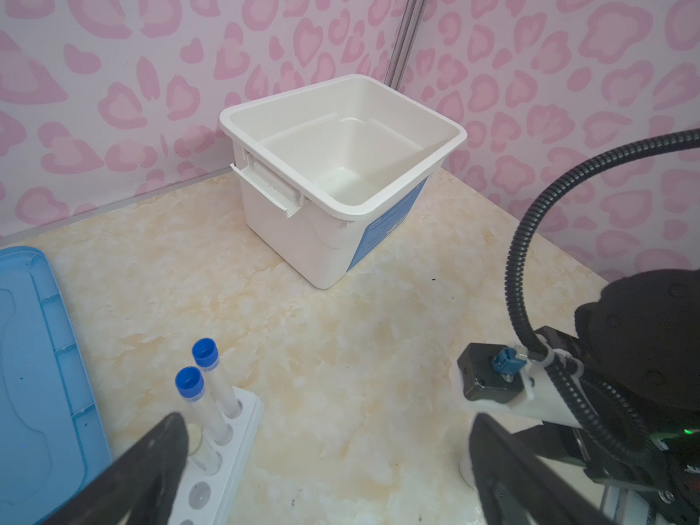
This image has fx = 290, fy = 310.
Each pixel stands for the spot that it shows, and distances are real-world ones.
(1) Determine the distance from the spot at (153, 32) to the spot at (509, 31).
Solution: roughly 25.8 inches
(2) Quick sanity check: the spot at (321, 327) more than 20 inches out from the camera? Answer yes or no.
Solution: no
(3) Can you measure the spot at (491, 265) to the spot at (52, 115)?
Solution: roughly 28.1 inches
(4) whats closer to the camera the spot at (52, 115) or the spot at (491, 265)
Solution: the spot at (52, 115)
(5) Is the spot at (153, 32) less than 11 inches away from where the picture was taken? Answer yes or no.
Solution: no
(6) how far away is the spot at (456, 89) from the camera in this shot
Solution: roughly 28.9 inches
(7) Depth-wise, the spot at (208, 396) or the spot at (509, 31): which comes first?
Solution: the spot at (208, 396)
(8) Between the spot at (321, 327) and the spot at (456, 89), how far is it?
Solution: roughly 25.4 inches
